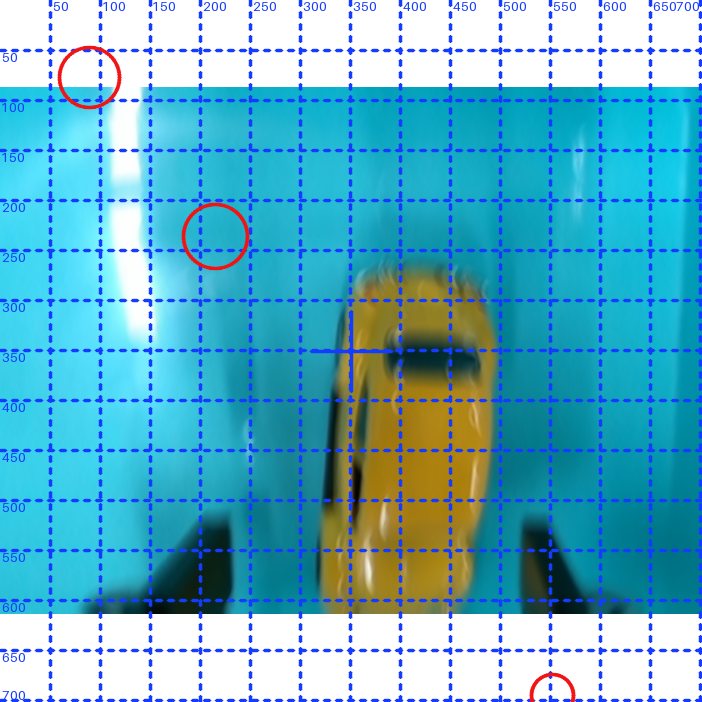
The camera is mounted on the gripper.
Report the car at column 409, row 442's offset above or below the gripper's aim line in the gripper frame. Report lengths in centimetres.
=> up: 3.2 cm
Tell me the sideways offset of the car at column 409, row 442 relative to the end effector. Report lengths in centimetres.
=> right: 0.9 cm
